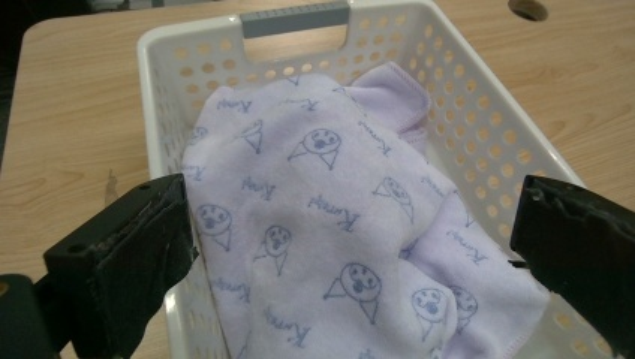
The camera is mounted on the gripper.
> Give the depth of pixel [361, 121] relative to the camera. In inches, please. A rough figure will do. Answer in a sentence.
The camera is 8 inches from pixel [361, 121].
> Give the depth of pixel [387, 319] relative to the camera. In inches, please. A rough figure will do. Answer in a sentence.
The camera is 6 inches from pixel [387, 319].
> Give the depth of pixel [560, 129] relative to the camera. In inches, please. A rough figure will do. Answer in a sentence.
The camera is 12 inches from pixel [560, 129].
